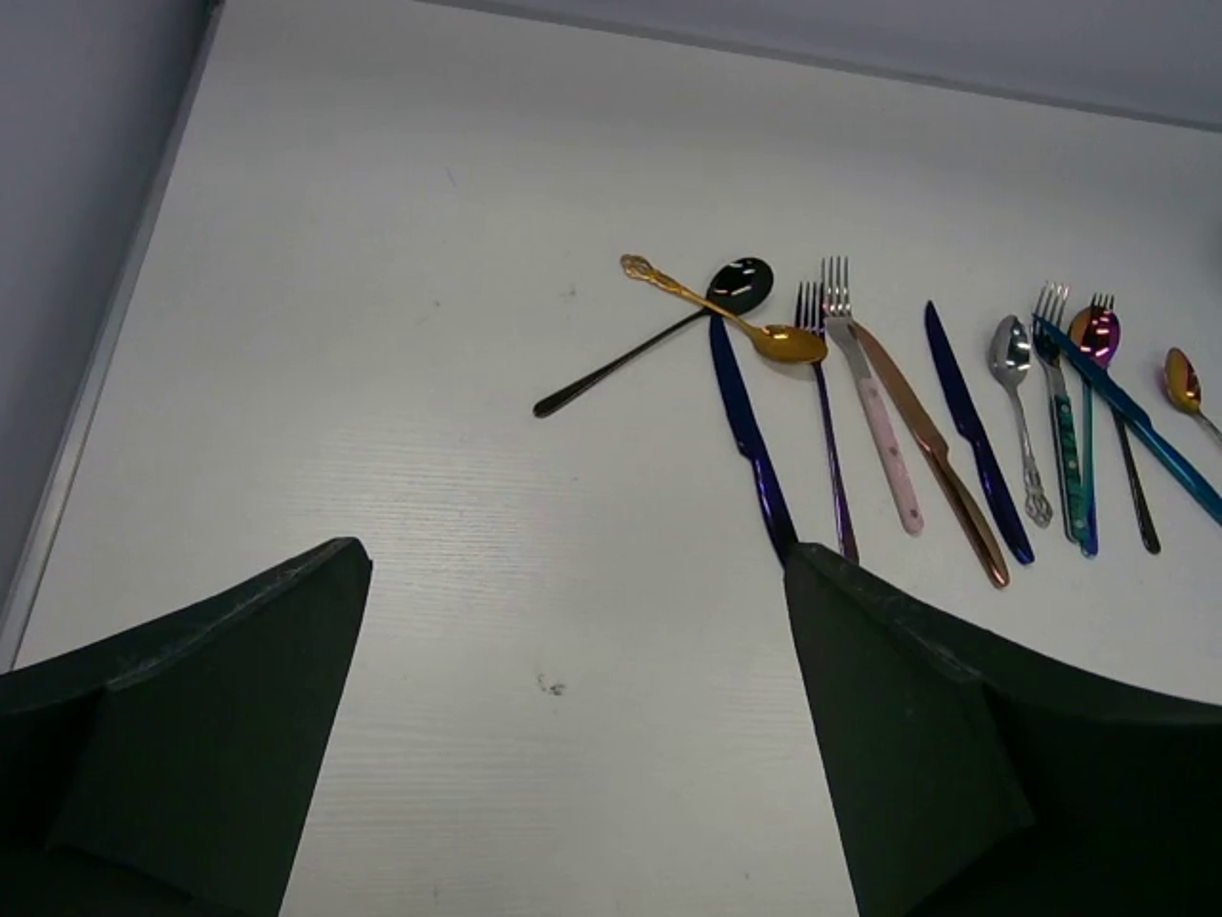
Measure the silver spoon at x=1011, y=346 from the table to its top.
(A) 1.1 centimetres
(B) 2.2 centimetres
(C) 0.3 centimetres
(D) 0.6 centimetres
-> B
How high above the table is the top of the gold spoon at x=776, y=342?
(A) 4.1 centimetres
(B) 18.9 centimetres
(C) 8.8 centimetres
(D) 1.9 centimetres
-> D
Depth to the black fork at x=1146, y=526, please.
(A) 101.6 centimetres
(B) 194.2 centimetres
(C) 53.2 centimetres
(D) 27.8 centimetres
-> C
